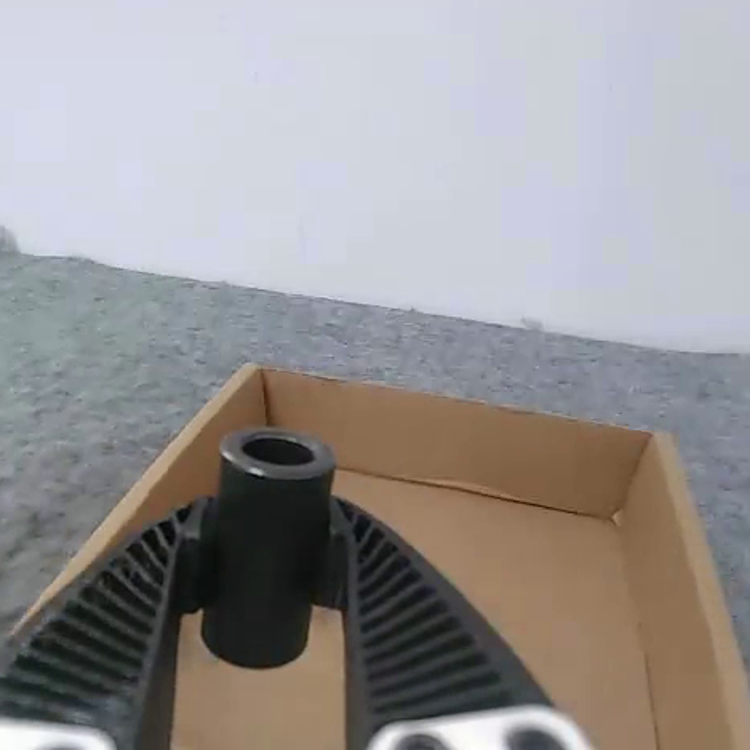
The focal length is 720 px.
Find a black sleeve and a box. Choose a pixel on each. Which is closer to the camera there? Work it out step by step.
Black sleeve: at (264, 544), depth ≈ 10.8 cm
Box: at (454, 411), depth ≈ 26.3 cm
Comparison: 10.8 < 26.3
Closer to the camera: black sleeve
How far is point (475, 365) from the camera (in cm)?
35.8
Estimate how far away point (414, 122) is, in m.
0.371
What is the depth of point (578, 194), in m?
0.365
